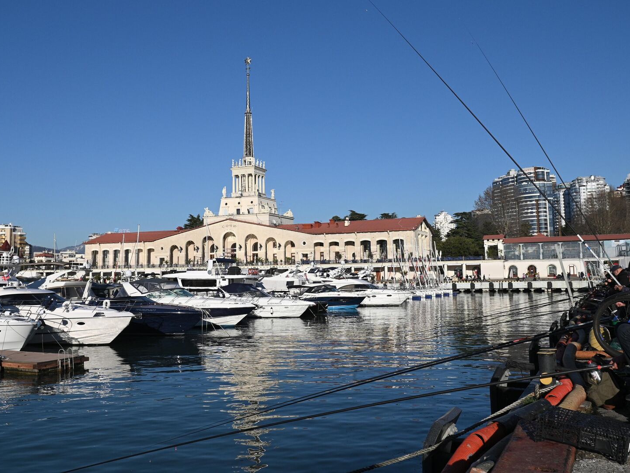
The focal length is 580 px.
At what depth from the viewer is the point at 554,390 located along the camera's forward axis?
6.84 meters

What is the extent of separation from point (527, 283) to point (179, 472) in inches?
2557

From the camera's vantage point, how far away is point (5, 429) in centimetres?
1013

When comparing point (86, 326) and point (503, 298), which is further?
point (503, 298)

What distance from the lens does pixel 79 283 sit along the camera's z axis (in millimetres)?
29593

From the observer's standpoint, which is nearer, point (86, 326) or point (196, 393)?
point (196, 393)

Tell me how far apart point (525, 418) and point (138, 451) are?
5.89 m

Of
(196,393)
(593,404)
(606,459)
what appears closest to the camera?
(606,459)

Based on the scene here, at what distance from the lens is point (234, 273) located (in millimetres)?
40720

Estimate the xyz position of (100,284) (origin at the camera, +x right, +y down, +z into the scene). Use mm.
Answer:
(-12170, 2724, 32794)

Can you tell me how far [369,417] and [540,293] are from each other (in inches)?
2307

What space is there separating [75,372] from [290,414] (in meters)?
7.98

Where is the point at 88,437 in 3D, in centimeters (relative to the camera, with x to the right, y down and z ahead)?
(-374, 332, 953)

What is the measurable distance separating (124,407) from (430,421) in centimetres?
607

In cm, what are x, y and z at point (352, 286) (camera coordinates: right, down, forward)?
(294, 397, 4630)

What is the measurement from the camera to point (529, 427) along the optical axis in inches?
196

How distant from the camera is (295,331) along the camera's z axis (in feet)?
88.5

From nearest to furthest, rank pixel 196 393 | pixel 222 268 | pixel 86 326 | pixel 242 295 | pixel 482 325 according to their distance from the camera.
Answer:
1. pixel 196 393
2. pixel 86 326
3. pixel 482 325
4. pixel 242 295
5. pixel 222 268

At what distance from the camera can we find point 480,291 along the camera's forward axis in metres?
69.9

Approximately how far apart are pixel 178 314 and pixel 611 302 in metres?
20.6

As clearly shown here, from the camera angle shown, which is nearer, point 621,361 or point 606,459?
point 606,459

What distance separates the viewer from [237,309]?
93.6ft

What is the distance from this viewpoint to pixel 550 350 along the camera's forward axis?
9.94 metres
